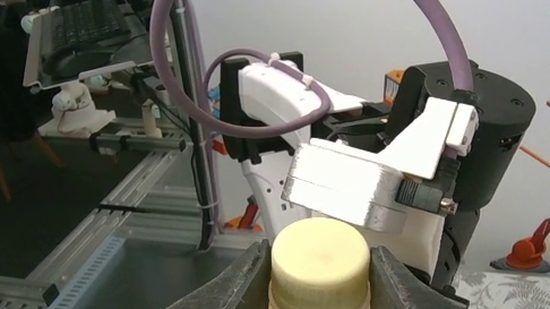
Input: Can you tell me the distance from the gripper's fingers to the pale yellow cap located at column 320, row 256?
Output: Estimated at 0.7 inches.
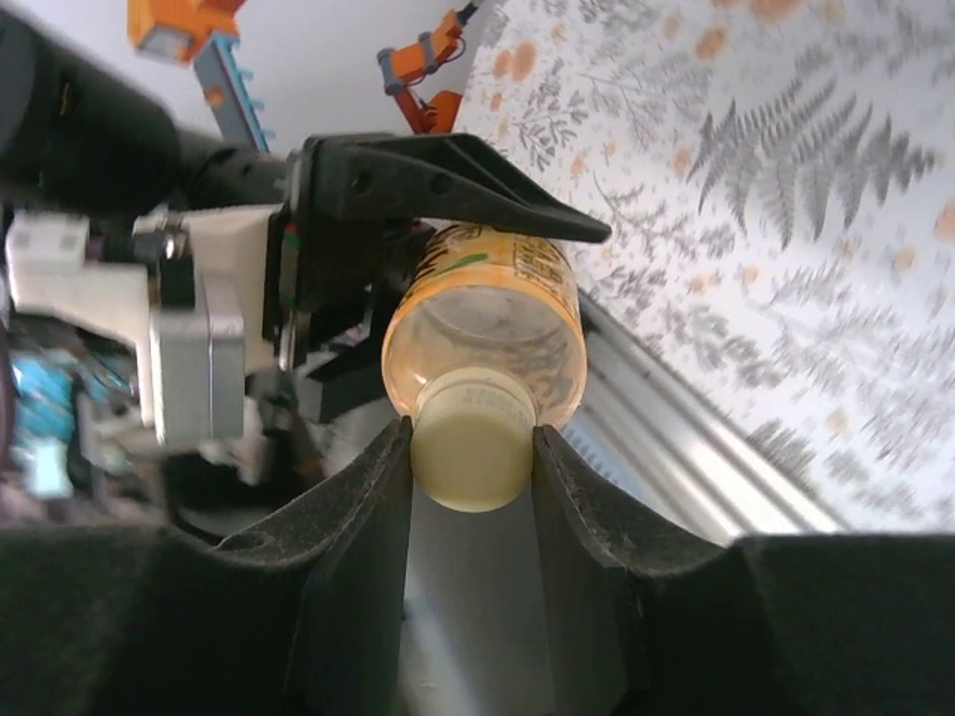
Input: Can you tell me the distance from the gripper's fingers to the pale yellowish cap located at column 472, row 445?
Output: Estimated at 0.6 inches.
